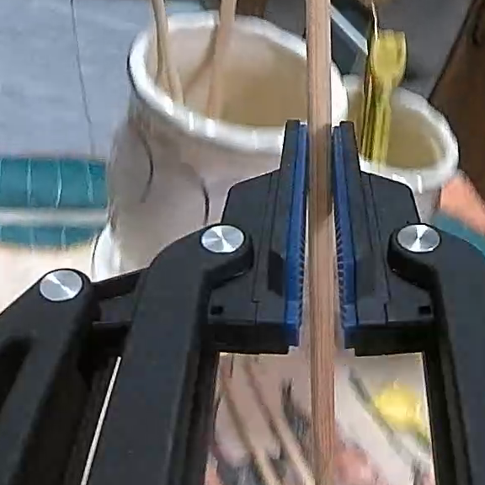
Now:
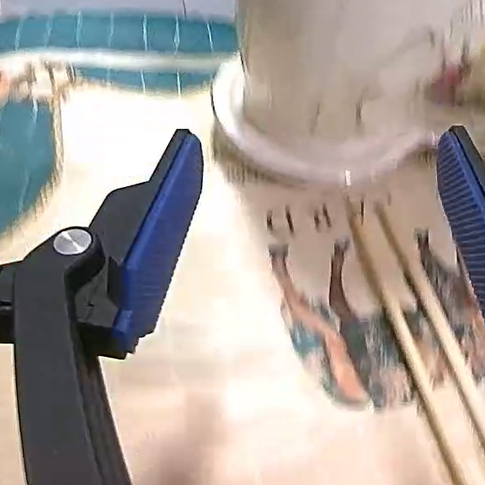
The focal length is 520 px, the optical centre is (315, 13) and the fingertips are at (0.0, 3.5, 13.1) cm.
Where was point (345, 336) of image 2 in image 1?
[221, 475]
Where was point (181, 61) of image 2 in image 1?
[64, 215]
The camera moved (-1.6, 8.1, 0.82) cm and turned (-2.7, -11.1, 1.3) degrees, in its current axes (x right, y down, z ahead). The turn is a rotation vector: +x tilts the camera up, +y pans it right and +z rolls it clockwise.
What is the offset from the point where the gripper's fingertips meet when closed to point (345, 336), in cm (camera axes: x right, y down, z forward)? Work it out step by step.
Match in image 1: (221, 475)
Lens distortion: too large to triangulate
Depth: about 16.4 cm
Right of the camera: about 1.1 cm
Down from the camera: about 11.8 cm
Offset = (right, down, depth) - fingertips = (1.1, 11.8, 16.4) - (0.0, 3.5, 13.1) = (1.1, 8.3, 3.3) cm
If I closed now, would that point be between the fingertips? no
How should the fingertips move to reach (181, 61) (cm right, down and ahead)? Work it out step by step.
Match in image 1: (64, 215)
Lens distortion: too large to triangulate
Depth: about 28.1 cm
Right of the camera: about -7.4 cm
Down from the camera: about 2.6 cm
Offset = (right, down, depth) - fingertips = (-7.4, 2.6, 28.1) - (0.0, 3.5, 13.1) = (-7.4, -0.9, 15.0) cm
If I closed now, would that point be between the fingertips? no
